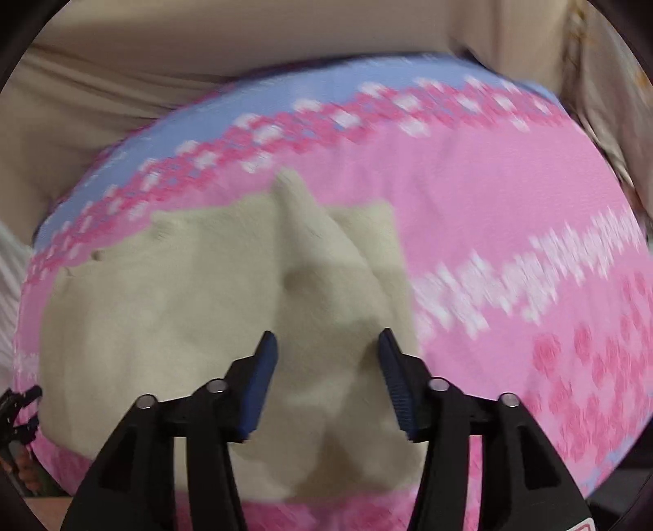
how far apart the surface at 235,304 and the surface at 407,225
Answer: Around 140 mm.
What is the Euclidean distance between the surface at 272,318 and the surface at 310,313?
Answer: Best guess: 28 mm.
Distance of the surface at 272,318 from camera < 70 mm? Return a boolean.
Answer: false
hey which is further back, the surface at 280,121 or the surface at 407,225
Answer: The more distant is the surface at 280,121.
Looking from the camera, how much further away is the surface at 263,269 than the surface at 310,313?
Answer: Roughly 27 mm farther from the camera.
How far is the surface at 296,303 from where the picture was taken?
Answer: Roughly 152 mm.
